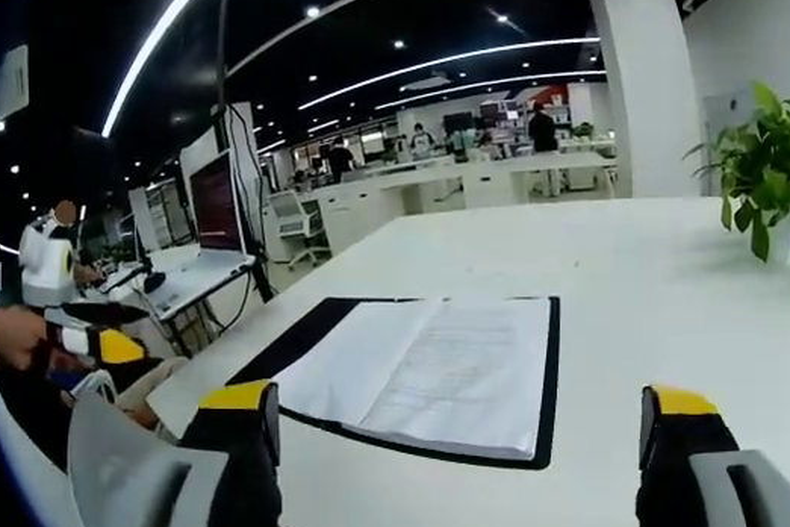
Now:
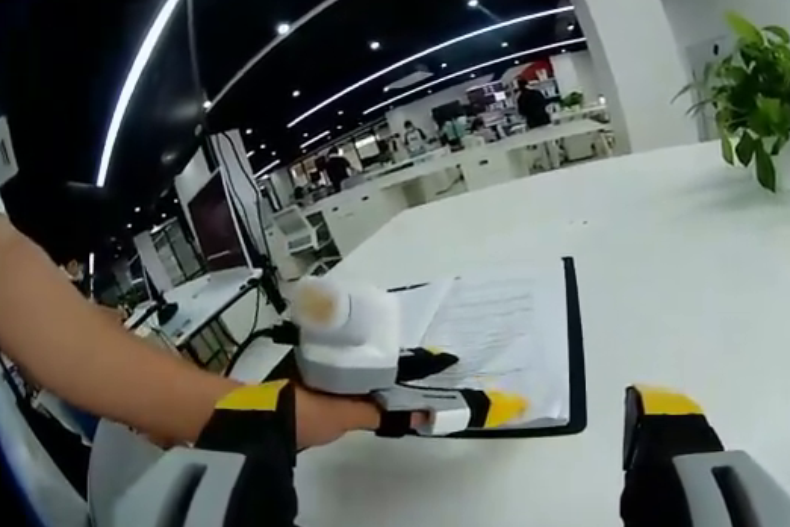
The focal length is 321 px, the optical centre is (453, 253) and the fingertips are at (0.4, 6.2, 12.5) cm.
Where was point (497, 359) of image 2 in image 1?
[473, 387]
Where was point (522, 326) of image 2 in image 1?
[502, 358]
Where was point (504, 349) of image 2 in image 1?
[482, 377]
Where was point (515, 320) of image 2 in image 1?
[495, 351]
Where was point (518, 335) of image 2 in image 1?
[496, 366]
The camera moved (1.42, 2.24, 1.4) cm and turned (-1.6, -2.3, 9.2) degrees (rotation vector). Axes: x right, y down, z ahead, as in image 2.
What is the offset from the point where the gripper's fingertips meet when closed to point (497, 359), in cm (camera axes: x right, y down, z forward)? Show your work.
Same point in image 1: (473, 387)
Lens distortion: too large to triangulate
Depth ≈ 32.4 cm
Right of the camera ≈ 4.6 cm
Down from the camera ≈ 11.3 cm
Offset = (right, down, depth) - fingertips = (4.6, 11.3, 32.4) - (0.4, 6.2, 12.5) = (4.2, 5.1, 19.9) cm
If I closed now, would that point be between the fingertips? no
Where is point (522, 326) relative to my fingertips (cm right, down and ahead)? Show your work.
Same point in image 1: (502, 358)
Lens distortion: too large to triangulate
Depth ≈ 36.1 cm
Right of the camera ≈ 8.0 cm
Down from the camera ≈ 8.5 cm
Offset = (right, down, depth) - fingertips = (8.0, 8.5, 36.1) - (0.4, 6.2, 12.5) = (7.6, 2.3, 23.6) cm
If I closed now, would that point be between the fingertips? no
